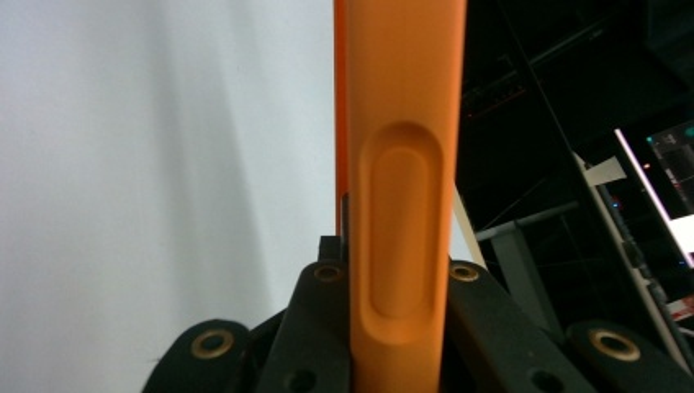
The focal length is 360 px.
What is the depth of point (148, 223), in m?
0.177
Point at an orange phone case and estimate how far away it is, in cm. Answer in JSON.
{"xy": [403, 31], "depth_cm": 3.9}
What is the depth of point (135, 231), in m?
0.171
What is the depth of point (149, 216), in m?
0.179
